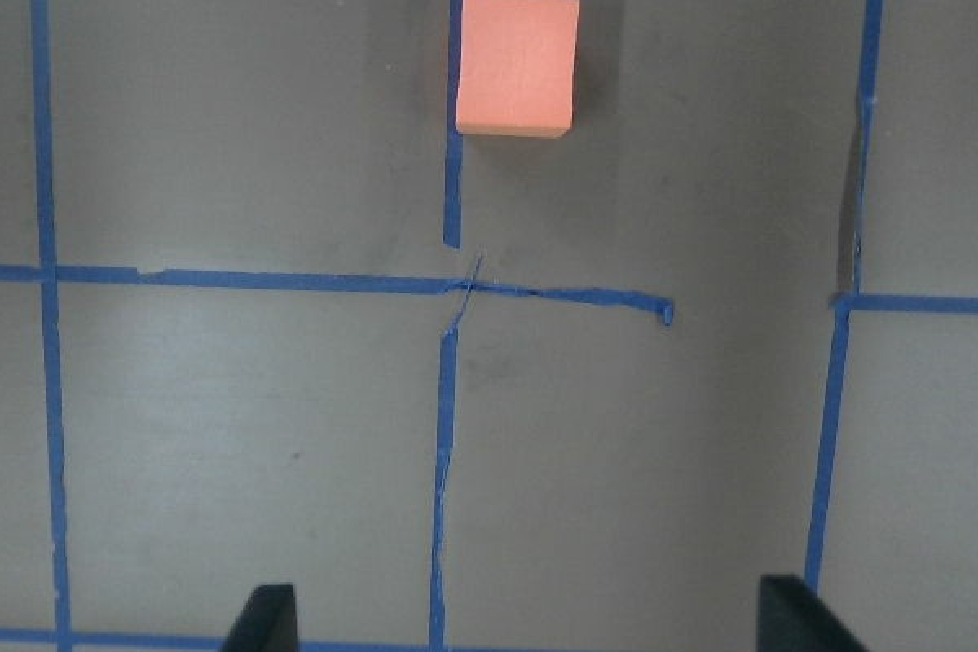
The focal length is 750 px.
After a 0.12 meters push forward along its pointing axis, is the end effector still shy of the block at pixel <519, 36>?
A. Yes
B. No
Answer:
A
In the wrist camera image, does the gripper need to move up or down to point straight at the block at pixel <519, 36>?
A. down
B. up
Answer:
B
